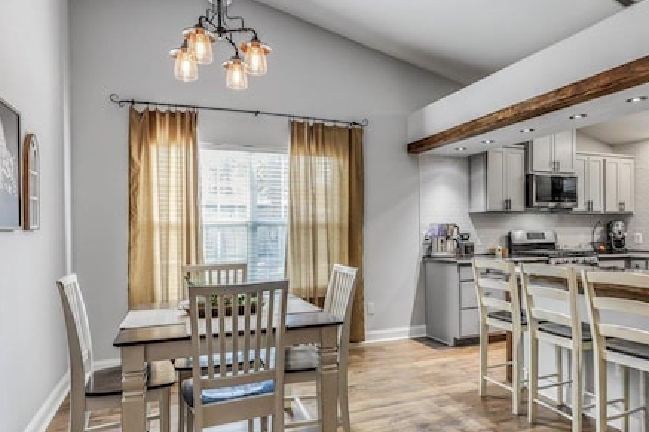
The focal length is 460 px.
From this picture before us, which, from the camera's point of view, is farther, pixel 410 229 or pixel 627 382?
pixel 410 229

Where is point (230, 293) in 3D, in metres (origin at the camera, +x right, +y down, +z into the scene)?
(-0.39, 0.33, 1.96)

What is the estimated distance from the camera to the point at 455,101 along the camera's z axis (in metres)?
4.42

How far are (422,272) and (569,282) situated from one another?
2781 millimetres

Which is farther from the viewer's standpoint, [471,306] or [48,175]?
[471,306]

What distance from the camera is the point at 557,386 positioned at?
120 inches

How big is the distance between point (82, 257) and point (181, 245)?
33.4 inches

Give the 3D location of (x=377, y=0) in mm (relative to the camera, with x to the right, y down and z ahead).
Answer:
(497, -1948, 4249)

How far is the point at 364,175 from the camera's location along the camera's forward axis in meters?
5.09

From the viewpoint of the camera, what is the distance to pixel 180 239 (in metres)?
4.34

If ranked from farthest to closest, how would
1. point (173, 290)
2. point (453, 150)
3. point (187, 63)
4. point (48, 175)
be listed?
point (453, 150) → point (173, 290) → point (48, 175) → point (187, 63)

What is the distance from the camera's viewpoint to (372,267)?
5.08 m

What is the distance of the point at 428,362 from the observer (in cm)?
421

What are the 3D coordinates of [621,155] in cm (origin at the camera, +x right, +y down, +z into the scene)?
(413, -84, 619)

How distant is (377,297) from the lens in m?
5.09

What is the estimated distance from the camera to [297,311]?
2707 millimetres

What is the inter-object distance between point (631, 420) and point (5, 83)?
4.09m

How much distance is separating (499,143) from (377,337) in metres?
2.45

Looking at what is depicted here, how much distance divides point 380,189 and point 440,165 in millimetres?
830

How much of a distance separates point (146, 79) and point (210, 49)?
223 cm

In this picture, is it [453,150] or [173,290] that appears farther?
[453,150]

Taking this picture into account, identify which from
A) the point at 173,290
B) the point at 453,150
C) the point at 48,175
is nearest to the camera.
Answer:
the point at 48,175

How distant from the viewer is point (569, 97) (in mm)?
3044
